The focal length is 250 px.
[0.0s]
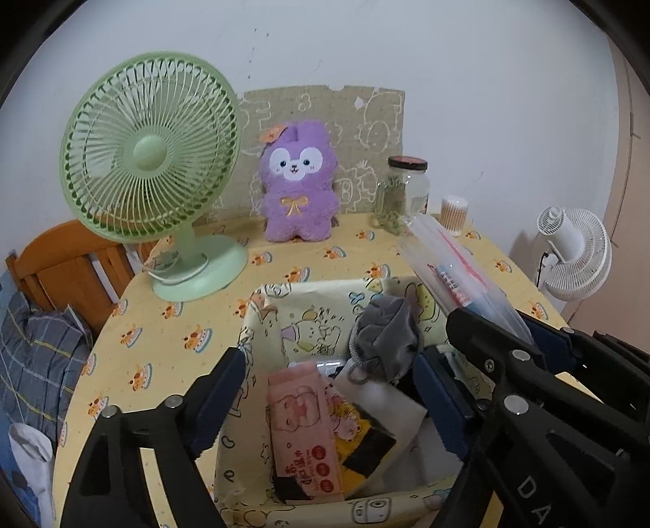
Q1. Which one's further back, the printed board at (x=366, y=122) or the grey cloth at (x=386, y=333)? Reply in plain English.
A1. The printed board, I'd say.

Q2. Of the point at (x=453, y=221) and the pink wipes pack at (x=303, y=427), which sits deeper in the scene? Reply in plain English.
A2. the point at (x=453, y=221)

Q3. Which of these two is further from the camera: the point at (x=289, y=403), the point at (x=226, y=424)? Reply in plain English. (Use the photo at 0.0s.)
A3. The point at (x=289, y=403) is further away.

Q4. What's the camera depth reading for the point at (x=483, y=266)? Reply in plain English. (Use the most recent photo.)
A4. Around 0.365 m.

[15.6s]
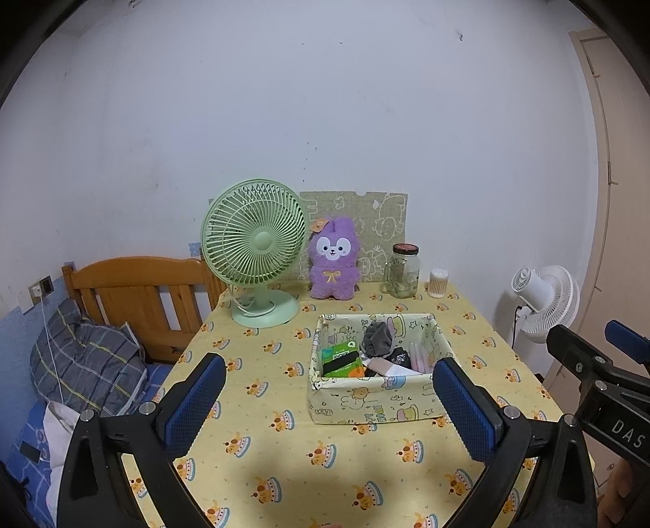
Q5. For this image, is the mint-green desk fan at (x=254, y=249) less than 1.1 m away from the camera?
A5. yes

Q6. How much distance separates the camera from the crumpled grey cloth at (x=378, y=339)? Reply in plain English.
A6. It's about 0.369 m away.

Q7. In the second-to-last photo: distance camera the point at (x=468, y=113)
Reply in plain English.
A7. Its depth is about 0.401 m.

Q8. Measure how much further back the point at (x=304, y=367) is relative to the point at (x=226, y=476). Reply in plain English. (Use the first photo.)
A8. Just about 0.080 m.

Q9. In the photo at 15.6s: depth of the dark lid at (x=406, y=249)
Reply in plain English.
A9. Around 0.630 m.

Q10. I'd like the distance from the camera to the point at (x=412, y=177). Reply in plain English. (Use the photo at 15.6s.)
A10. Close to 0.662 m.

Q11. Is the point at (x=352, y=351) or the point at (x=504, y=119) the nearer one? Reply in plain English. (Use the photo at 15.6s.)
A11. Going with the point at (x=352, y=351).

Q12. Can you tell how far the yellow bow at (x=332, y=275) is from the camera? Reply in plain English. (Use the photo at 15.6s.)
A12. That's 0.655 m.

